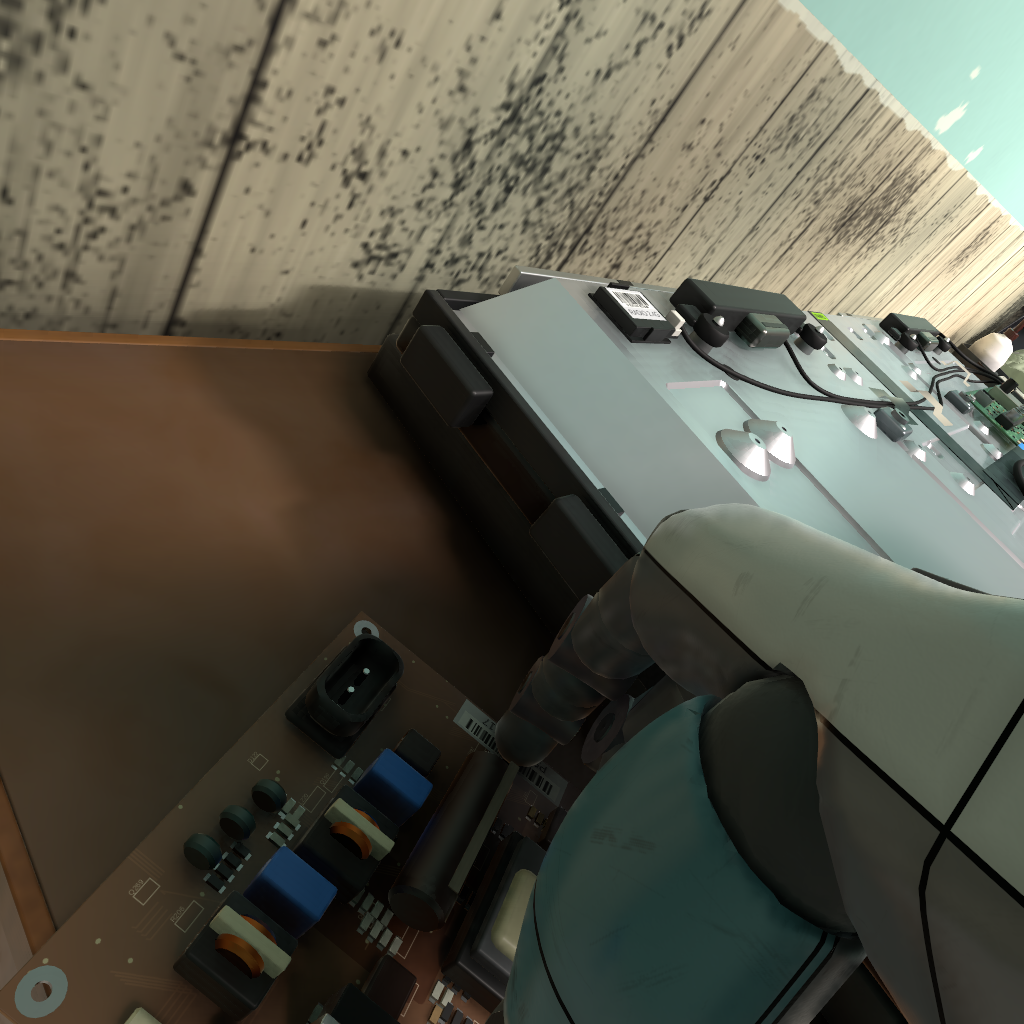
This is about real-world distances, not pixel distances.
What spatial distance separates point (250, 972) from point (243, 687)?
0.252 feet

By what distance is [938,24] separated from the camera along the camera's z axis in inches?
17.94

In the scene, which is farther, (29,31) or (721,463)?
(721,463)

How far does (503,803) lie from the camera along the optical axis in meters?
0.236

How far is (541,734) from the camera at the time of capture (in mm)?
230

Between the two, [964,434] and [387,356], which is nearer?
[387,356]

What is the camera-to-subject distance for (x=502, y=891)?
0.201 meters

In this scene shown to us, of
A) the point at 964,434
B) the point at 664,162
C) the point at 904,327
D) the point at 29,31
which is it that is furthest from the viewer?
the point at 904,327

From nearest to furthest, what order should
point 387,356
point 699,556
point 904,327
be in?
point 699,556 < point 387,356 < point 904,327

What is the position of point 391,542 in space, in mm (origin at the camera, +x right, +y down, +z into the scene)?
(-45, 11, 288)

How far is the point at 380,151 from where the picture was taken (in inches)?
11.78

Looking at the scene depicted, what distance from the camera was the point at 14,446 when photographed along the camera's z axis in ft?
0.745

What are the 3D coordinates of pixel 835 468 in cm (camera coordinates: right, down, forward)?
(14.0, -1.9, 33.1)

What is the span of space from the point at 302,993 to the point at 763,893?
13.4 centimetres

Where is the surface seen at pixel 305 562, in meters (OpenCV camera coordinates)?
(-0.070, 0.017, 0.259)

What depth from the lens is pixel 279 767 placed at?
20.5 centimetres

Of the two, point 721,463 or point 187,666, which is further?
point 721,463

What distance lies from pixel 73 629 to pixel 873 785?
7.72 inches

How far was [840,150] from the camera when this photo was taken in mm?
509

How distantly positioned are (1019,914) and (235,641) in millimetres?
204

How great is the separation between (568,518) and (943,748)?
16.8 centimetres

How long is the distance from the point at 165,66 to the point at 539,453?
0.164 m

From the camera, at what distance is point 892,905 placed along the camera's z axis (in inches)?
2.83
